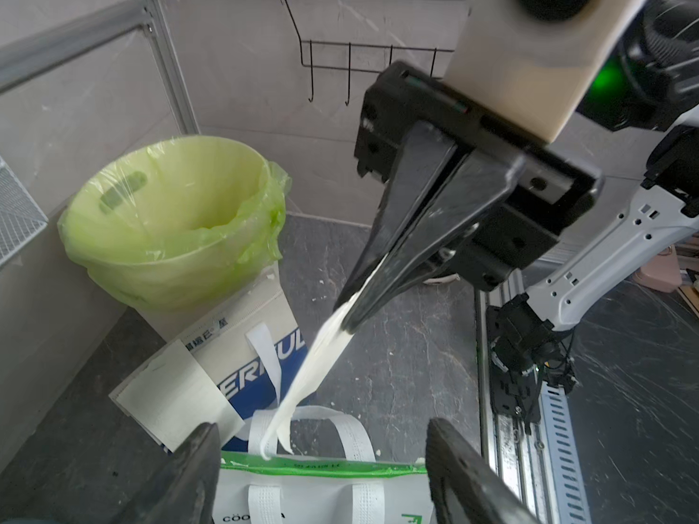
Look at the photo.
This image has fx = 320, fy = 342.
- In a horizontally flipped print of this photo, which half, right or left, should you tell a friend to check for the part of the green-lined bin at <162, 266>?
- right
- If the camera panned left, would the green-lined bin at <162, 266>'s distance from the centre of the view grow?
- no
